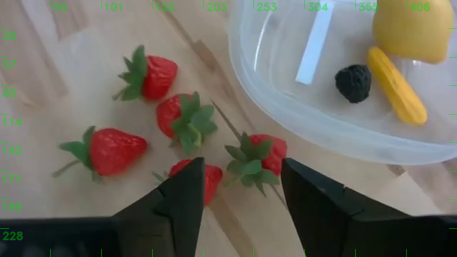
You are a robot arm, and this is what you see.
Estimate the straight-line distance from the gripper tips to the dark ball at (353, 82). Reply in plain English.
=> It measures 106 millimetres.
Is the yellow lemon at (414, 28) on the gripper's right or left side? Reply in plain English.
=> Right!
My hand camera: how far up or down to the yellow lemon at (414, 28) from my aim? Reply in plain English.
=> A correction of 64 millimetres up.
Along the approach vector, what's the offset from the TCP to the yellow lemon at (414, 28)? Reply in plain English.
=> Approximately 74 millimetres.
